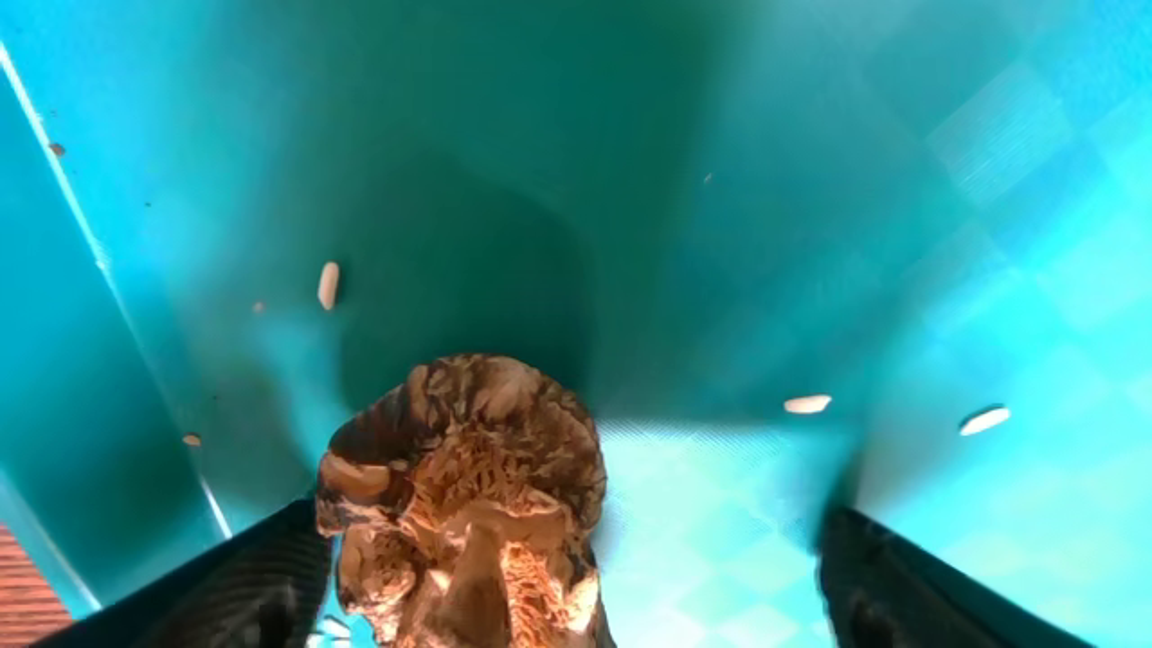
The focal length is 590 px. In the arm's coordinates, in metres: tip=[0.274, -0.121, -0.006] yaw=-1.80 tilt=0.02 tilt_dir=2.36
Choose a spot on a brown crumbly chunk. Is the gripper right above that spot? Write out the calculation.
Brown crumbly chunk: at (467, 495)
Spot straight below the gripper: (572, 532)
Error right in the image ~ -0.013 m
Error up in the image ~ 0.021 m
Image right, in the arm's axes = (cos(yaw), sin(yaw)) = (cos(-1.80), sin(-1.80)) = (-0.227, -0.974)
Image up, in the arm's axes = (-sin(yaw), cos(yaw)) = (0.974, -0.227)
Move = error right * image right + error up * image up = -0.013 * (-0.227, -0.974) + 0.021 * (0.974, -0.227) = (0.023, 0.008) m
Goal = tip + move = (0.274, -0.121) + (0.023, 0.008) = (0.297, -0.113) m
Length of the move = sqrt(0.023**2 + 0.008**2) = 0.024 m
Lined up (within 0.02 m)? 0.024 >= 0.02, so no
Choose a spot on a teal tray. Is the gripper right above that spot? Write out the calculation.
Teal tray: at (812, 162)
Spot straight below the gripper: (572, 532)
Error right in the image ~ 0.027 m
Error up in the image ~ 0.060 m
Image right, in the arm's axes = (cos(yaw), sin(yaw)) = (cos(-1.80), sin(-1.80)) = (-0.227, -0.974)
Image up, in the arm's axes = (-sin(yaw), cos(yaw)) = (0.974, -0.227)
Move = error right * image right + error up * image up = 0.027 * (-0.227, -0.974) + 0.060 * (0.974, -0.227) = (0.052, -0.040) m
Goal = tip + move = (0.274, -0.121) + (0.052, -0.040) = (0.326, -0.161) m
Length of the move = sqrt(0.052**2 + (-0.040)**2) = 0.066 m
Lined up (within 0.02 m)? 0.066 >= 0.02, so no
